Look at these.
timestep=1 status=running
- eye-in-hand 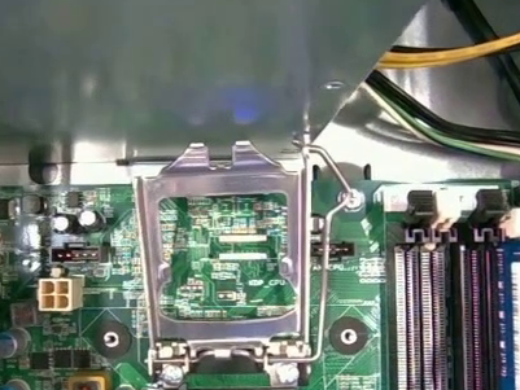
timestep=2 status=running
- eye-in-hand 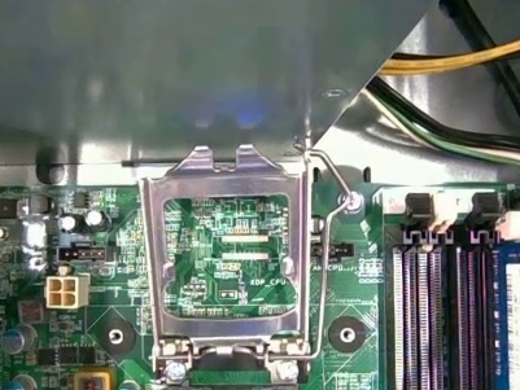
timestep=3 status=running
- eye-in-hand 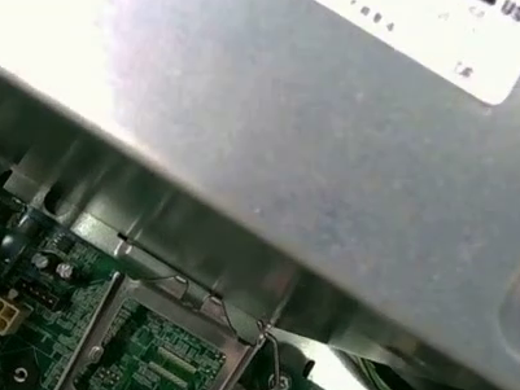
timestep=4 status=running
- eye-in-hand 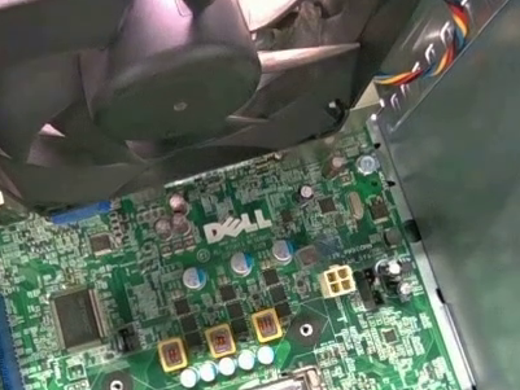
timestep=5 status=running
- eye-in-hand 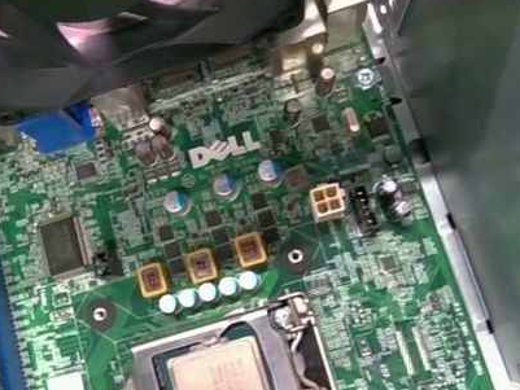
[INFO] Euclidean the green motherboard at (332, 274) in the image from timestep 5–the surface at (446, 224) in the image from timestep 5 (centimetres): 5
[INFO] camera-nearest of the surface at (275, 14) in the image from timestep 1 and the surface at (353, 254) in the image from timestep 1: surface at (275, 14) in the image from timestep 1
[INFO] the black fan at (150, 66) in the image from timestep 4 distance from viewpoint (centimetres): 10
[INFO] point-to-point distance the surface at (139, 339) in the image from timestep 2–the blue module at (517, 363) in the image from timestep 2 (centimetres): 11
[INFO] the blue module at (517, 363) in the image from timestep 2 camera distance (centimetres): 15
